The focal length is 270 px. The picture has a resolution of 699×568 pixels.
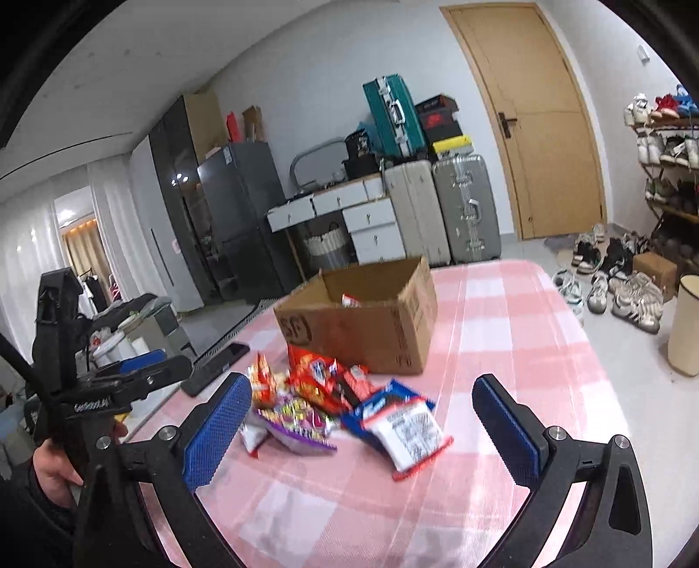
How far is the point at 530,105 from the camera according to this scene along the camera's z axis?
136.1cm

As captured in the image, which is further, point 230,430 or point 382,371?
point 382,371

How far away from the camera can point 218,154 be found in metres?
1.782

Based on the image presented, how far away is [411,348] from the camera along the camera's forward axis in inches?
11.91

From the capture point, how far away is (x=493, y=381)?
9.5 centimetres

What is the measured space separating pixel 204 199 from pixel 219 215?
33.9cm

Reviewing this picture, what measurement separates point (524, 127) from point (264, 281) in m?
2.580

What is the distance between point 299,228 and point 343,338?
2.020m

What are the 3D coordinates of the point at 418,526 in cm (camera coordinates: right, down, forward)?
(4.4, 17.4, 15.0)

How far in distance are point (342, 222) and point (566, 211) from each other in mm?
1920

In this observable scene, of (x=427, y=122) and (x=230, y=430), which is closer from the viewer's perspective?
(x=230, y=430)

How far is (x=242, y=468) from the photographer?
0.244 m

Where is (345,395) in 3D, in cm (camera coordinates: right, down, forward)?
(-1.8, 10.5, 29.0)

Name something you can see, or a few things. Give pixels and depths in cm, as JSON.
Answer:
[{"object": "box", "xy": [362, 327], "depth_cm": 31.4}]

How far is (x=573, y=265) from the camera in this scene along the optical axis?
48.64 inches

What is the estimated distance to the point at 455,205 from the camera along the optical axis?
4.996 feet

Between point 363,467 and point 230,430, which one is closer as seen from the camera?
point 230,430

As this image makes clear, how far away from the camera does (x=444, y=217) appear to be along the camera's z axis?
1.595m
